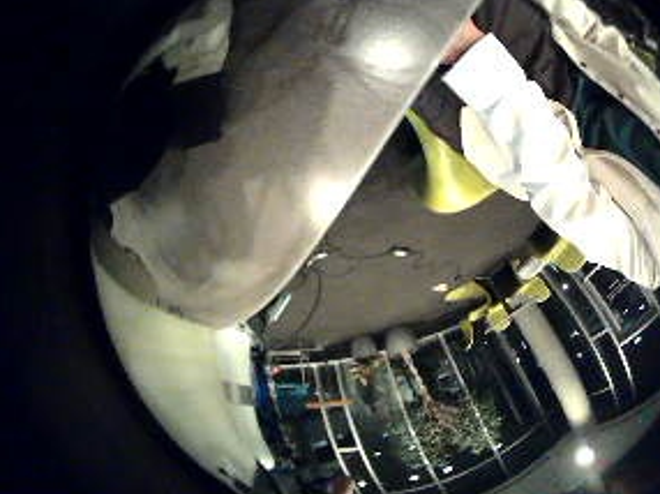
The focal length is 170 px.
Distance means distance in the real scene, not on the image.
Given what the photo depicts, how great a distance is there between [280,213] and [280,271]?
0.167 ft

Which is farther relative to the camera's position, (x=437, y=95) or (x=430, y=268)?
(x=430, y=268)

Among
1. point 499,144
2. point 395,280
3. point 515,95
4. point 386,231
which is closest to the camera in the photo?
point 515,95

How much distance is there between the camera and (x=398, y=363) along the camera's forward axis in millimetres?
3505

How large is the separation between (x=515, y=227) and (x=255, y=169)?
7.063ft

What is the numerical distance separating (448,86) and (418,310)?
259.9 cm

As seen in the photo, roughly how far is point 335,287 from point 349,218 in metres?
0.748

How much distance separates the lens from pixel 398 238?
3.745 feet

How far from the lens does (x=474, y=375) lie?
9.563ft

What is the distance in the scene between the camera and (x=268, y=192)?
0.287 feet

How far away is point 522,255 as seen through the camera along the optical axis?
1506mm

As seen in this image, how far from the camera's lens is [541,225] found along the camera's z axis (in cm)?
104.4

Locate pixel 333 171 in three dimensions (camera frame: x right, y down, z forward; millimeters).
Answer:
(0, -35, 79)

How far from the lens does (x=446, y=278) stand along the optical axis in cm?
162.9

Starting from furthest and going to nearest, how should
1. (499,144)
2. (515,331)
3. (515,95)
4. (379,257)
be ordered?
(515,331) → (379,257) → (499,144) → (515,95)

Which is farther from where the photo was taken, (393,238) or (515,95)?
(393,238)

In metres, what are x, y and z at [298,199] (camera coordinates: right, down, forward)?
(-0.017, -0.023, 0.090)

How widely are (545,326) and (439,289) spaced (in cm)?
238.1

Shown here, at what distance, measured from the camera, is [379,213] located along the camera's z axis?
0.981 metres

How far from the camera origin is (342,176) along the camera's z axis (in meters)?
0.080

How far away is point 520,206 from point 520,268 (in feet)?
6.147

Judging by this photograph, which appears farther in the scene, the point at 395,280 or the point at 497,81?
the point at 395,280

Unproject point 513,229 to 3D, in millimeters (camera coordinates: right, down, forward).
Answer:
(1842, -122, 1101)
